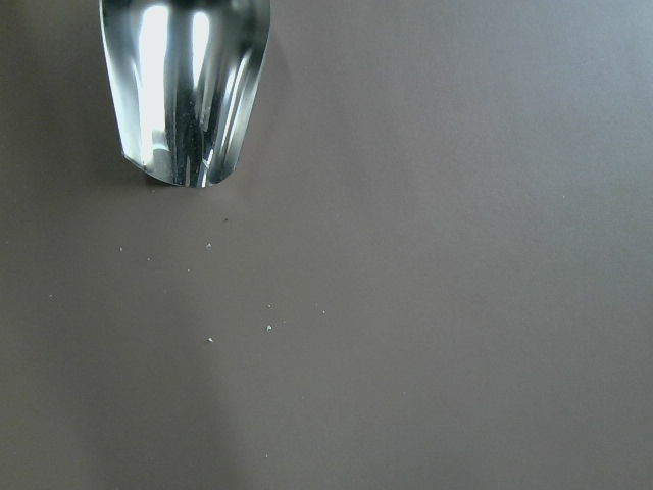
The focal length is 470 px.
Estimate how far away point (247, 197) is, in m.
0.313
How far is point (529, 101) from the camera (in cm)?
32.3
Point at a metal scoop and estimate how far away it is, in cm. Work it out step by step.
Position in the image: (184, 92)
Edge pixels: (111, 93), (255, 93)
Size in the image = 255 - 111 = 144 px
Physical size: about 8.3 cm
Depth = focal length * physical size / size in the image = 470 * 8.3 / 144 = 27.1 cm
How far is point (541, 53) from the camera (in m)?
0.323
